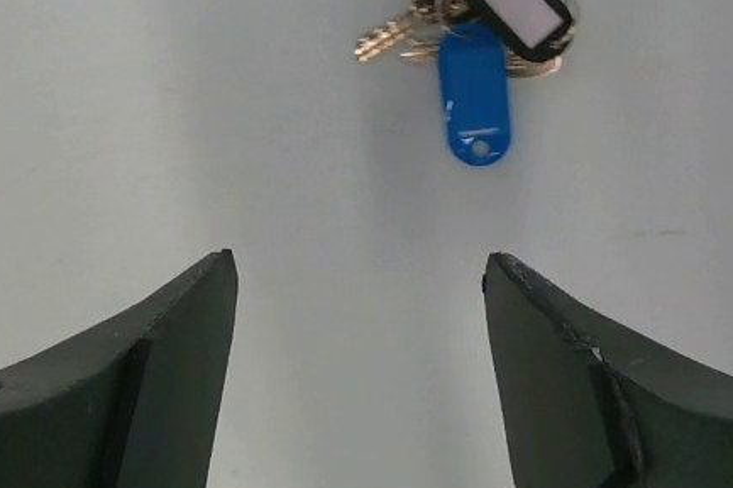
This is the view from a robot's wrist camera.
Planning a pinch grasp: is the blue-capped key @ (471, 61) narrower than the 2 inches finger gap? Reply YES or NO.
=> YES
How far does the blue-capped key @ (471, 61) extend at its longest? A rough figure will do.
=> The object referred to as the blue-capped key @ (471, 61) is roughly 2 inches long.
